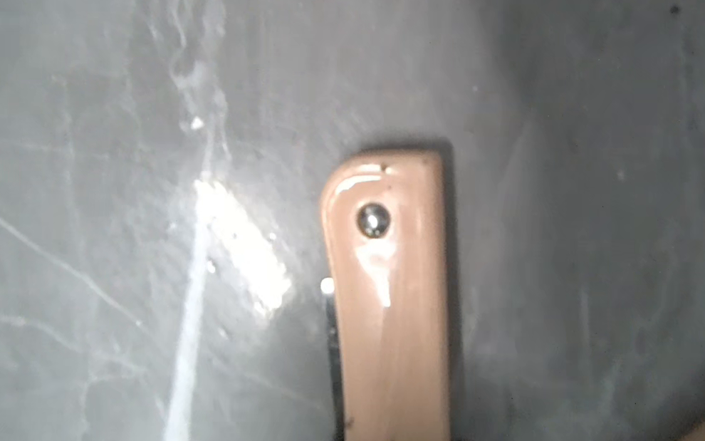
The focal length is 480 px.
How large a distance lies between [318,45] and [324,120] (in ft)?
0.04

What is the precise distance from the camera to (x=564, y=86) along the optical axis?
8.0cm

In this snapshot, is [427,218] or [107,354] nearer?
[427,218]

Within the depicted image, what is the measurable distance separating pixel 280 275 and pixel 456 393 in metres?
0.04

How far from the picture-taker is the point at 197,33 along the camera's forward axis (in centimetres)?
8.3

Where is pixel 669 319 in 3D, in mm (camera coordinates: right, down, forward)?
(58, 17, 85)

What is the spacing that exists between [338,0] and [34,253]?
70 millimetres

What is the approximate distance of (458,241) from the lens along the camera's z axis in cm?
8.5

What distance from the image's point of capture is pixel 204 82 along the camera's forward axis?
0.276 feet

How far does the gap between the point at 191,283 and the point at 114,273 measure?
0.01 m

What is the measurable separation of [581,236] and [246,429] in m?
0.07

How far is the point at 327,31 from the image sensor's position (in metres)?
0.08

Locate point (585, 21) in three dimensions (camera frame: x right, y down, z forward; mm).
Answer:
(40, -32, 78)

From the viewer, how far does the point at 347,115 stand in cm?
8.3

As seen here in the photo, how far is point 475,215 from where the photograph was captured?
84mm

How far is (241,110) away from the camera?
8.4cm

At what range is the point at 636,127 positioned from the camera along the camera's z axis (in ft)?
0.26

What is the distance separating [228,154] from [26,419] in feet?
0.20

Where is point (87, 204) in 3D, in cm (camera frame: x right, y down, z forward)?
(-4.7, -0.3, 8.9)
